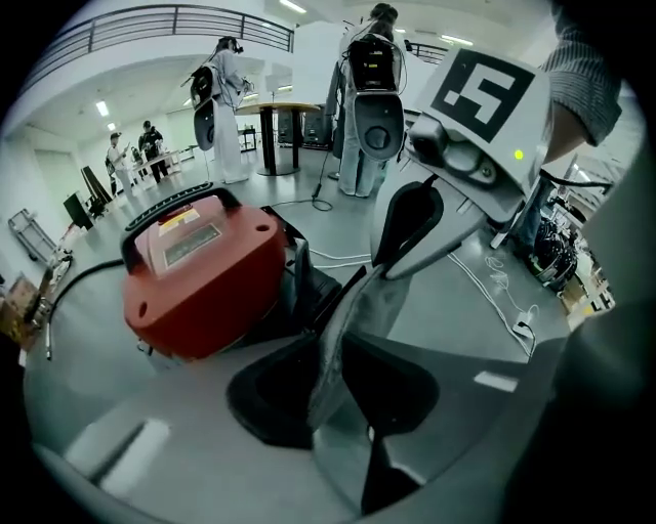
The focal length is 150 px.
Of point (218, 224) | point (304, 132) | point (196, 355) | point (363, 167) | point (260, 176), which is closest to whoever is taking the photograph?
point (196, 355)

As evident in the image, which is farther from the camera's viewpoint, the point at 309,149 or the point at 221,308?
the point at 309,149

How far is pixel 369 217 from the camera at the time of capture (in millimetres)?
1062

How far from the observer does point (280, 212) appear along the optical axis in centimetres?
101.2

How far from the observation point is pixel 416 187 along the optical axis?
12.1cm

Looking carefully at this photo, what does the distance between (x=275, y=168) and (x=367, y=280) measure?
6.417 feet

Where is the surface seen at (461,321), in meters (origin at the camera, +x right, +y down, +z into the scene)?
(0.577, 0.269, 0.518)

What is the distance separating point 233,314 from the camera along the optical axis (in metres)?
0.113

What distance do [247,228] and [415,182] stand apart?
0.164 m

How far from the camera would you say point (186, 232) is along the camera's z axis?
0.133 meters

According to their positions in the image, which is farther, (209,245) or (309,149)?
(309,149)

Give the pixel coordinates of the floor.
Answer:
(482, 307)

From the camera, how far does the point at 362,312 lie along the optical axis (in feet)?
0.431

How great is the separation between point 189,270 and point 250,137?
5056 millimetres

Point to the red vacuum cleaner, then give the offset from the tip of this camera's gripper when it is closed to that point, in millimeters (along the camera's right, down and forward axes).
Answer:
[201,271], offset (-107, -44, -9)

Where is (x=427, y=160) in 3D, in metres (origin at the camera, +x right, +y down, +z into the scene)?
(0.083, -0.083, 0.102)

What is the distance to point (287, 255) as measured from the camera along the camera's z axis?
0.567 feet

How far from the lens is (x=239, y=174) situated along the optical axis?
4.653 ft

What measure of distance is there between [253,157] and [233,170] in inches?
66.13
